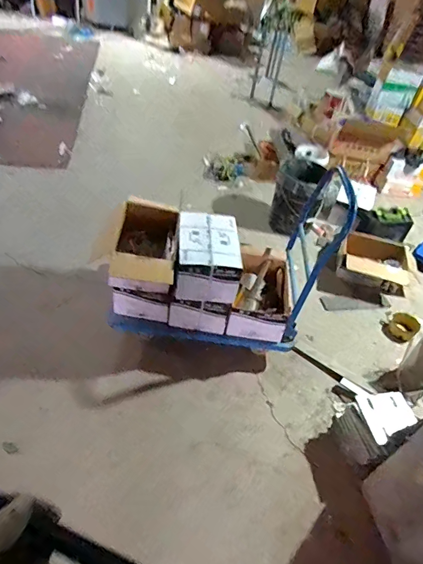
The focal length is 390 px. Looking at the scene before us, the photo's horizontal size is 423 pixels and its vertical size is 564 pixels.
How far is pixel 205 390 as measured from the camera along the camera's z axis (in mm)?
1692

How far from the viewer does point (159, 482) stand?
57.52 inches

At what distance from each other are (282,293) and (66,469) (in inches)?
45.31

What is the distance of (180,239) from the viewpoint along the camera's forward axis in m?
1.582

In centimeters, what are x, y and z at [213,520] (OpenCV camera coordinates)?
(0.8, 85.4, 138.5)

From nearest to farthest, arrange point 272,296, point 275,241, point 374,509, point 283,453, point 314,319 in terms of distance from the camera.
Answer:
point 374,509
point 283,453
point 272,296
point 314,319
point 275,241

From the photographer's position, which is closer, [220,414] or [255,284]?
[220,414]

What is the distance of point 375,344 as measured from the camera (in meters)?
2.048

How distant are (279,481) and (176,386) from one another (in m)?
0.554

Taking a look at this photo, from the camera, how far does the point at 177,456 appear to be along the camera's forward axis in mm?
1508

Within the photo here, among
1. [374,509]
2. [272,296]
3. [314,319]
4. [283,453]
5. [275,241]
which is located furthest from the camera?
[275,241]

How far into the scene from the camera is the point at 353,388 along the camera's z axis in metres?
1.692

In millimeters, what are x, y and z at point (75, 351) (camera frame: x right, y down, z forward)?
(-717, 367, 2041)

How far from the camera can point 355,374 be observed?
190.4 cm

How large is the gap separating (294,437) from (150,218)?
1.136 m

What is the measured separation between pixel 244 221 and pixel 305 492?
5.882 feet

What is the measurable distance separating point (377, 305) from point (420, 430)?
1.191 m

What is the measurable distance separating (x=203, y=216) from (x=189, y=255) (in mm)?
252

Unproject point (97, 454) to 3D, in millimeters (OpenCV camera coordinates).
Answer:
(-441, 668, 1497)

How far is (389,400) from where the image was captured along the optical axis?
1531 mm

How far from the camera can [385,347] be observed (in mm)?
2032

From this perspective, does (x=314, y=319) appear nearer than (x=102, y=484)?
No

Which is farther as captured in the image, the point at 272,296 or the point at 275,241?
the point at 275,241
